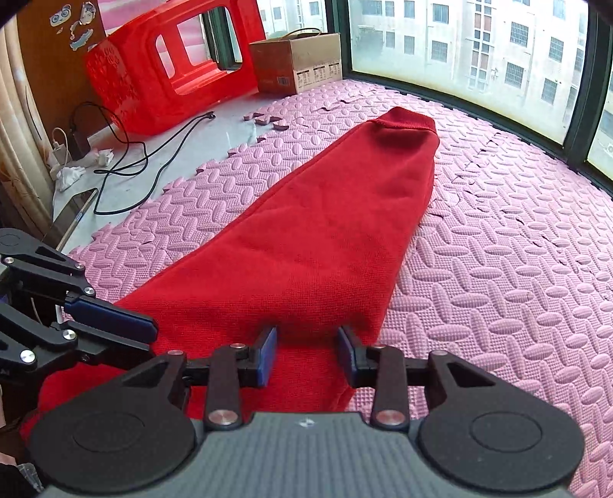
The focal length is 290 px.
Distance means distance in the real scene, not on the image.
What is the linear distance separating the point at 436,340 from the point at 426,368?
4.38 inches

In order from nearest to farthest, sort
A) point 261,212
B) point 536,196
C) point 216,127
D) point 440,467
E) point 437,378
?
point 440,467 < point 437,378 < point 261,212 < point 536,196 < point 216,127

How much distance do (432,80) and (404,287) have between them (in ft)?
1.87

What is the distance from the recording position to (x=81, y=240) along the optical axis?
0.31 m

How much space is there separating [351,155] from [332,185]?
56mm

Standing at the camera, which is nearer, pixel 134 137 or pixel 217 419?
pixel 217 419

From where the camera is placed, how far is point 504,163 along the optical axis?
32.6cm

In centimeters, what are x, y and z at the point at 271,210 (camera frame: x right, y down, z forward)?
(-3.1, -4.8, 24.7)

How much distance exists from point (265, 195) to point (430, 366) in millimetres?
226

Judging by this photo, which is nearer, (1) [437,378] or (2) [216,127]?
(1) [437,378]

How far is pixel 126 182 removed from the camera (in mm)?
399

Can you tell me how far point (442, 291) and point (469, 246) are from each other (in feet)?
0.21

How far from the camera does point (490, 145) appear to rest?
363 mm

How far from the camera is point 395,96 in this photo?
50.0 cm

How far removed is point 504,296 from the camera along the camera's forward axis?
0.20 metres

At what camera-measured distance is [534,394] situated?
0.14 metres

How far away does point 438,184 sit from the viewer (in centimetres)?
29.8

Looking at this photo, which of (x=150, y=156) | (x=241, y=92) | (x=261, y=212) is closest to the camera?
(x=261, y=212)

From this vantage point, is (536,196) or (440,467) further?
(536,196)

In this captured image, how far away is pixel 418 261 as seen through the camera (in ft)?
0.75

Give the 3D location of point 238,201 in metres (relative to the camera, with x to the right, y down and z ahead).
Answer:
(-0.075, -0.071, 0.305)

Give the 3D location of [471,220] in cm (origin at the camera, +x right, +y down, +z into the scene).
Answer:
(17.1, -4.6, 25.6)

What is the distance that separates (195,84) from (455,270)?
949 mm
